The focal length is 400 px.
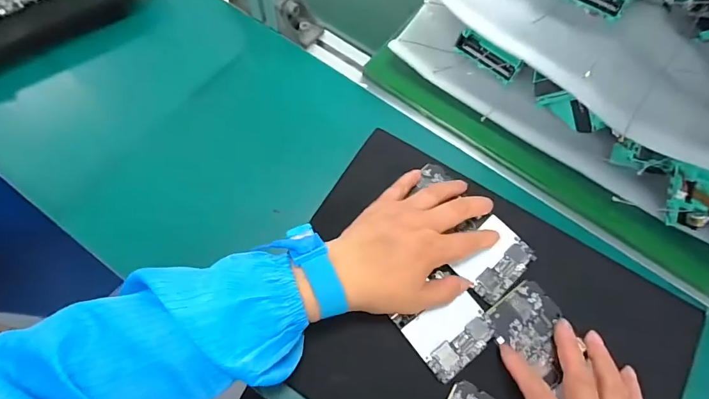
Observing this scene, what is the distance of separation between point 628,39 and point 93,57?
1.761ft

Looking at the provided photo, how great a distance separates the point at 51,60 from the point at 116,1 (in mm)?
96

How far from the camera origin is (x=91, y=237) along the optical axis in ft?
1.325

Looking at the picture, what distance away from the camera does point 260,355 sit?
26.7 centimetres

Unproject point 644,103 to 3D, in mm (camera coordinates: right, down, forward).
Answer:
(245, -81, 343)

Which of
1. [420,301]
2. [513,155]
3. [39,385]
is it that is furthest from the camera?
[513,155]

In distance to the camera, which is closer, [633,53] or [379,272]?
[379,272]

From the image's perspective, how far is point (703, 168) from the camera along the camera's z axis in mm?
333

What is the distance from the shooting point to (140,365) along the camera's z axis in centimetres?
25.0

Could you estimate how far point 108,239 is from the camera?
1.359ft

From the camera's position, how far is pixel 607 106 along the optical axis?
343 mm

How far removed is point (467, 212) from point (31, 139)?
432 millimetres

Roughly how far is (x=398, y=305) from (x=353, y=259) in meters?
0.052

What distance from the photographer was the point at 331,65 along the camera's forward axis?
1.489 ft

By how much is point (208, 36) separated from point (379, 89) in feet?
0.671

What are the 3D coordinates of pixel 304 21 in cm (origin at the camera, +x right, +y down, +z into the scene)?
(-5.7, -20.3, 46.5)

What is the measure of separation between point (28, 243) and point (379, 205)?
0.689 m

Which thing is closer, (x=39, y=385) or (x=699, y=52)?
(x=39, y=385)

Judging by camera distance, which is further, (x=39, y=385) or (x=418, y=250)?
(x=418, y=250)

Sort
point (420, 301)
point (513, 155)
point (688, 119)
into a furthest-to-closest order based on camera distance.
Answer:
1. point (513, 155)
2. point (688, 119)
3. point (420, 301)

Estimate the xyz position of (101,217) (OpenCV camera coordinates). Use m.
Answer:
(-0.262, 0.019, 0.415)

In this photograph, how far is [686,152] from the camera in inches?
13.12

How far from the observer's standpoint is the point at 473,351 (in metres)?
0.332
